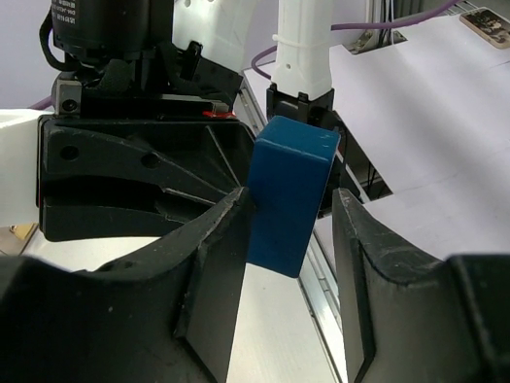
estimated width of the blue block (centimetres) = 2.9
est. length of the blue block (centimetres) = 6.4
the blue block depth (from camera) (centimetres) = 14.0
